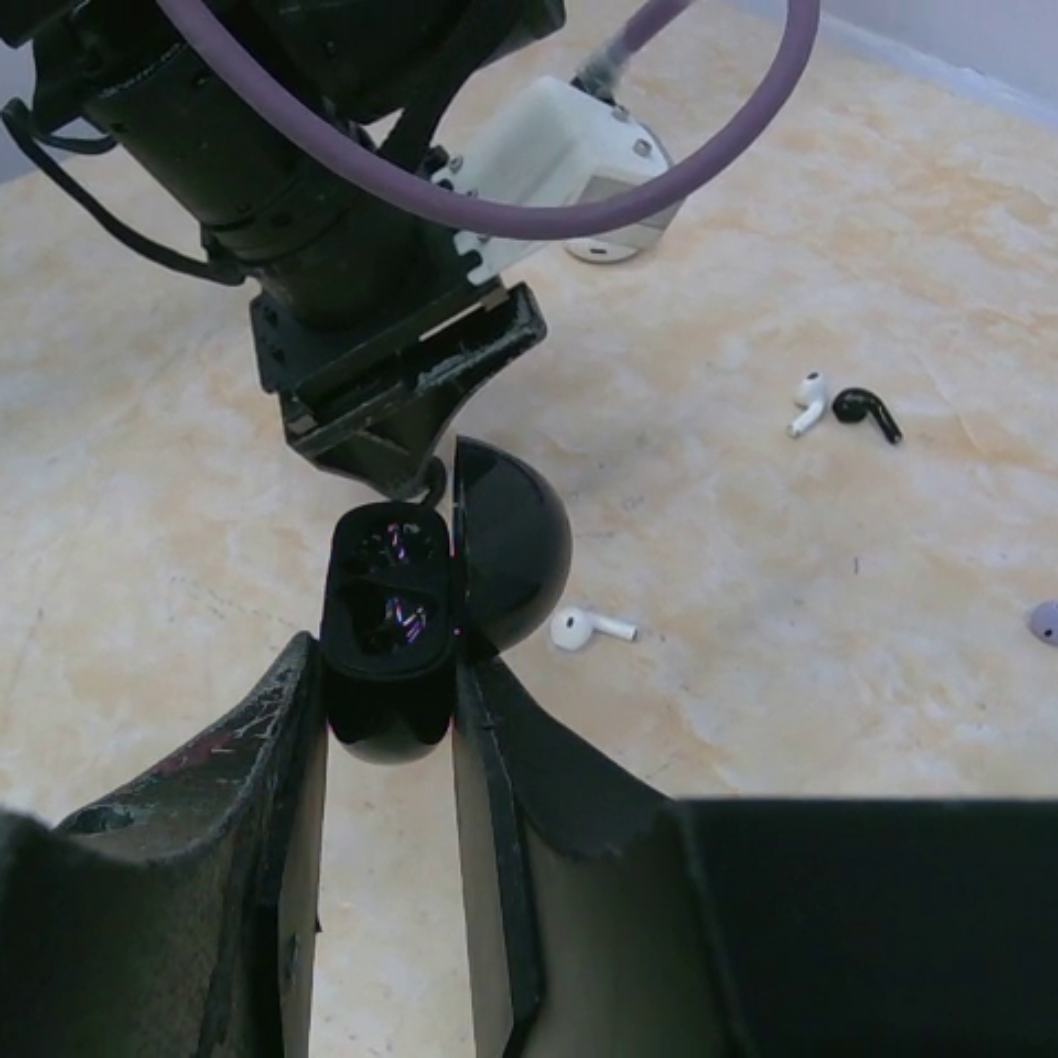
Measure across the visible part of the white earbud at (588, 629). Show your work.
Real span ≈ 3.3 cm
Opposite edges: (552, 629), (638, 629)
Span in the image = 638 - 552 = 86 px
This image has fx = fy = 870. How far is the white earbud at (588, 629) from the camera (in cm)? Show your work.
Distance from the camera = focal length · real span / span in the image = 870 · 3.3 / 86 = 33.4 cm
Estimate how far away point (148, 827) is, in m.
0.07
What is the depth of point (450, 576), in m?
0.14
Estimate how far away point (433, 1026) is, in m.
0.26
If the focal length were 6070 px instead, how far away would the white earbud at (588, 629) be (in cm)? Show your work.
Distance from the camera = focal length · real span / span in the image = 6070 · 3.3 / 86 = 232.9 cm
